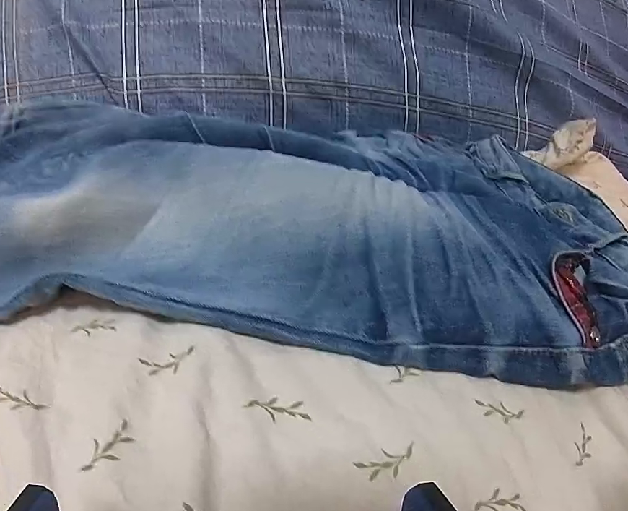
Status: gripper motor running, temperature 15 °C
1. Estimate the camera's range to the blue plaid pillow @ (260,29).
approx. 46.5cm
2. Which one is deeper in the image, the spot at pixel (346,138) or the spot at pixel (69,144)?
the spot at pixel (346,138)
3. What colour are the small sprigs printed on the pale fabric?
The small sprigs are olive green.
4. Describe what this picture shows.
A pair of faded blue jeans lies on a cream sheet with a leafy print, next to a blue plaid fabric, with two dark gripper tips at the bottom edge.
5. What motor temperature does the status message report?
15 °C
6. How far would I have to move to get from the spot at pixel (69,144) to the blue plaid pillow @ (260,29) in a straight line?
approx. 24.8cm
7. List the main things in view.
Jeans, leaf-print sheet, plaid fabric, gripper tips
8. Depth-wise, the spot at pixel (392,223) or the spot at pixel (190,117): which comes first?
the spot at pixel (392,223)
